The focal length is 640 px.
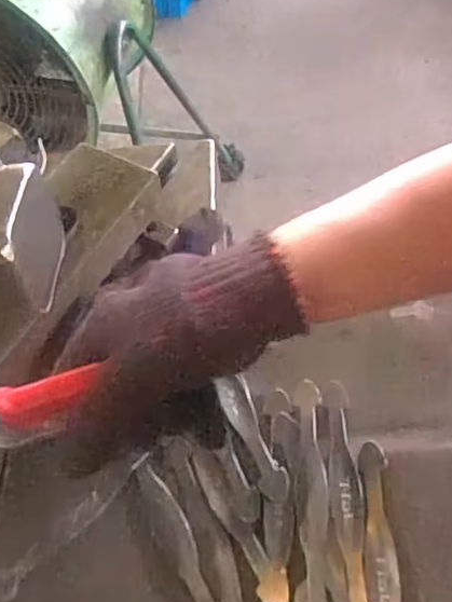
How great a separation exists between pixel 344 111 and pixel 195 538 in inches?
54.52

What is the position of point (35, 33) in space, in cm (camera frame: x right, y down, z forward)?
(-29.0, -40.3, 90.8)

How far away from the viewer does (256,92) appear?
1657mm

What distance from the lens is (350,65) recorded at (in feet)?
5.47

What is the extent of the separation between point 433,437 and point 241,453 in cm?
12.4

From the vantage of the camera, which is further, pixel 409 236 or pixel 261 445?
pixel 261 445

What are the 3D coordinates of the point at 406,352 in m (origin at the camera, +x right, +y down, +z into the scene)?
(0.127, 0.033, 0.463)

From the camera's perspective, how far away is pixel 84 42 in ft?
3.16

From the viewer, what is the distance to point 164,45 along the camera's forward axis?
1647mm

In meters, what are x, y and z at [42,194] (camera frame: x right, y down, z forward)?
(-0.141, -0.083, 0.485)

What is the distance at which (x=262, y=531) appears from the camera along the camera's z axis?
0.42m

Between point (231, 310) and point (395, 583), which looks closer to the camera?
point (231, 310)

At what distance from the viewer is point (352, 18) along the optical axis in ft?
5.57

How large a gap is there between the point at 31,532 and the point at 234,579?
129 mm

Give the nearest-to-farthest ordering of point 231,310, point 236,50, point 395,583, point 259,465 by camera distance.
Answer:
point 231,310 → point 395,583 → point 259,465 → point 236,50

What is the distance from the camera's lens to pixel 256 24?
5.615 ft

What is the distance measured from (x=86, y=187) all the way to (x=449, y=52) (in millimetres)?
1507

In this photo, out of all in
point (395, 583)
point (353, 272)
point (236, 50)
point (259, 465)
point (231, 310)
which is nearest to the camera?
point (231, 310)

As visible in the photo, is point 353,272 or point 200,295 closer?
point 200,295

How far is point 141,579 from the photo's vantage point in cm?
42.5

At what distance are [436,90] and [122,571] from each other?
5.014 feet

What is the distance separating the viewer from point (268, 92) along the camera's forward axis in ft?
5.45

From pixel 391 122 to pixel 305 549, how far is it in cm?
138.2
